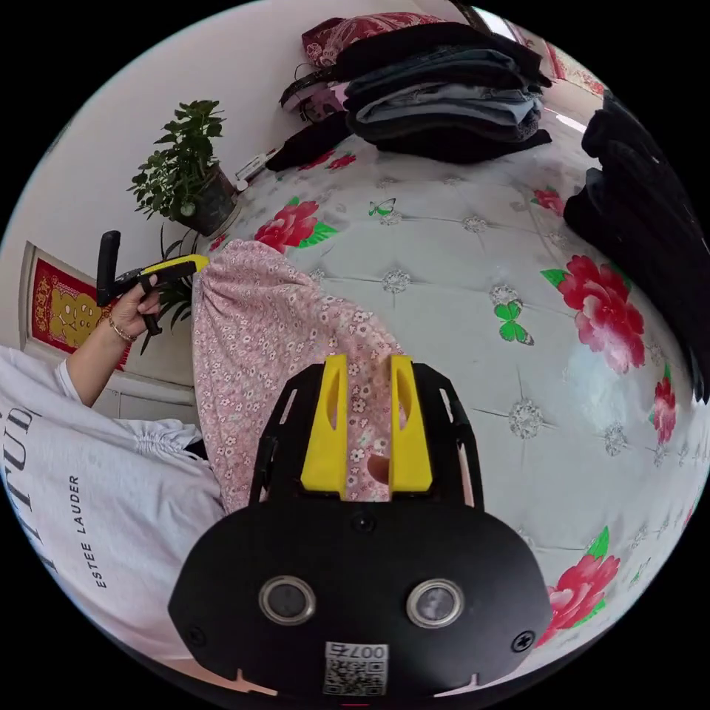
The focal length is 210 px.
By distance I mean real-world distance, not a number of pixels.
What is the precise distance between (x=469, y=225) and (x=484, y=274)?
0.099m

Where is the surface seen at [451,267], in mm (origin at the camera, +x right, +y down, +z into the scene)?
(135, -129, 246)

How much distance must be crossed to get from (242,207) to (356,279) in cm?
68.3

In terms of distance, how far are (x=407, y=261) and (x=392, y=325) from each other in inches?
4.08

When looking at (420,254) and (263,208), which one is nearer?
(420,254)

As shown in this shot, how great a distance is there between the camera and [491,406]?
0.629 ft

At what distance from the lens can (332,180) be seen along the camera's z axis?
0.409 meters

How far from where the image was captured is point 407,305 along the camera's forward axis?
257 millimetres

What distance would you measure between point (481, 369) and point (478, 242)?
0.188 meters

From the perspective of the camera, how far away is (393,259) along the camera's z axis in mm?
282

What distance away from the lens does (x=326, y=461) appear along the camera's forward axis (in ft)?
0.217

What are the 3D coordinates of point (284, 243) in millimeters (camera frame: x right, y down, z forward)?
(-147, -256, 392)

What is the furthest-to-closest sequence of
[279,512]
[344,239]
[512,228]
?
[344,239]
[512,228]
[279,512]

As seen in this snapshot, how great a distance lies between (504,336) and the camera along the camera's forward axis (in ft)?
0.665

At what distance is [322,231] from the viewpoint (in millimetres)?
356

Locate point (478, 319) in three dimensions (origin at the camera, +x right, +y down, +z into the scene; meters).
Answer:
(0.151, -0.051, 0.219)

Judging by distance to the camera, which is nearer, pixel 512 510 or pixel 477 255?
pixel 512 510

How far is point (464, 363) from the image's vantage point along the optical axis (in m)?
0.214

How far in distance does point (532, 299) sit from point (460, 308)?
10.2 centimetres

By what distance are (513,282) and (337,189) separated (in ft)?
1.397

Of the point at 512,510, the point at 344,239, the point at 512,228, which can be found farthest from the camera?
the point at 344,239

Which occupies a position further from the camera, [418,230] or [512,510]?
[418,230]

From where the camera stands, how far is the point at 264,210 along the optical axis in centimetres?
49.3
